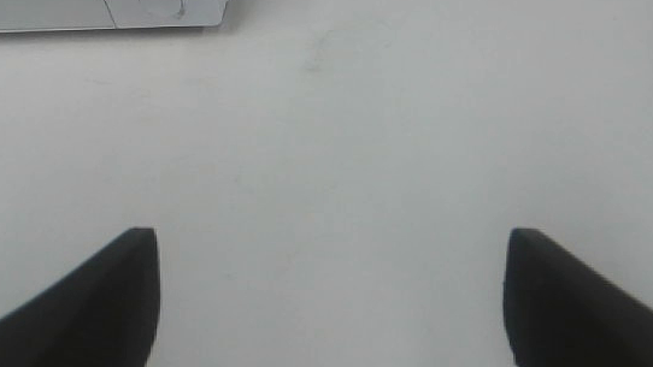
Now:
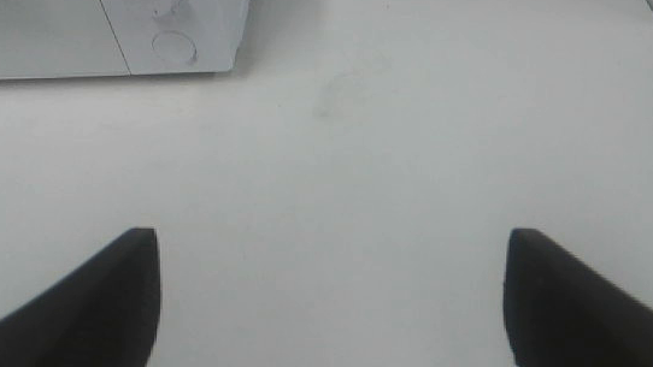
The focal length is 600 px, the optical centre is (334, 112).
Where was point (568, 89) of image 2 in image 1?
[562, 45]
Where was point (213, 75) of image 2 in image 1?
[202, 29]
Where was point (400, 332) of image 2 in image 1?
[389, 284]
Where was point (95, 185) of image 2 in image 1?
[82, 141]
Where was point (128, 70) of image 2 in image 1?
[114, 25]
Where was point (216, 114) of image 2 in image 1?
[205, 70]
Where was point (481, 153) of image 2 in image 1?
[473, 109]
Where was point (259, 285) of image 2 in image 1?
[248, 239]
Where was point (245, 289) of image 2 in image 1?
[234, 242]
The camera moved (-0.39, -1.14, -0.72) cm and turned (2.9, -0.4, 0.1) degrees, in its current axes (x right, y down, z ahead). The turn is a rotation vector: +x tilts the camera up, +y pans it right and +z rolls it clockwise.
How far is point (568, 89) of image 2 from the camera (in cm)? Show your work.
Match in image 1: (562, 45)
Lens distortion: small
Without the rotation = (562, 45) rotated by (-2.9, 0.4, -0.1) degrees = (566, 75)
Disparity in y = 75 - 89 = -14 px
Pixels from centre = 75 - 112 = -37 px
Depth = (focal length * move down - pixels from centre * move ahead) / disparity = (600 * (-1.14) - (-37) * (-0.72)) / (-14) = (-684 - 26.64) / (-14) = -710.64 / (-14) = 50.8 cm
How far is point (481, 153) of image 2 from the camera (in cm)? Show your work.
Match in image 1: (473, 109)
Lens distortion: small
Without the rotation = (473, 109) rotated by (-2.9, 0.4, -0.1) degrees = (478, 139)
Disparity in y = 139 - 153 = -14 px
Pixels from centre = 139 - 112 = 27 px
Depth = (focal length * move down - pixels from centre * move ahead) / disparity = (600 * (-1.14) - 27 * (-0.72)) / (-14) = (-684 - (-19.44)) / (-14) = -664.56 / (-14) = 47.5 cm
